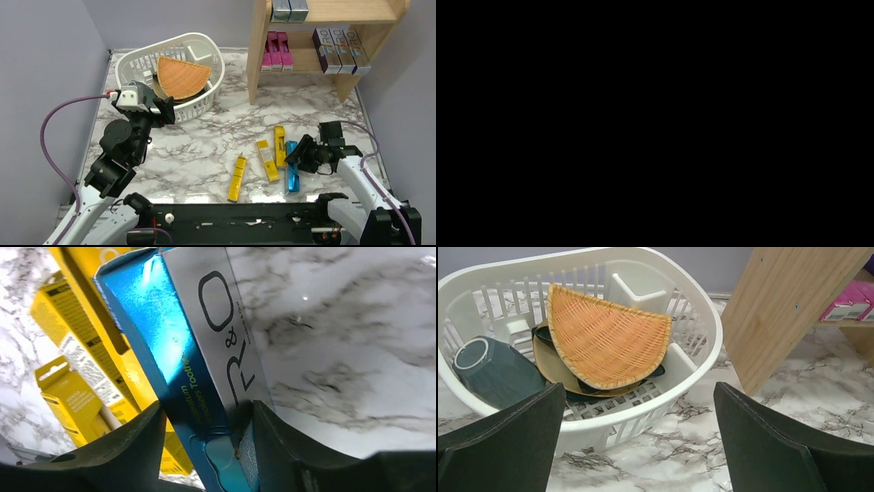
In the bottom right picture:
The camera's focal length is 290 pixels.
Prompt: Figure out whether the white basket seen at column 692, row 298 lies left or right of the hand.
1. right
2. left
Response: 1

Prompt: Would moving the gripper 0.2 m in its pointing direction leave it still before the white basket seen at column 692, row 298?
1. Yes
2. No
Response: 1

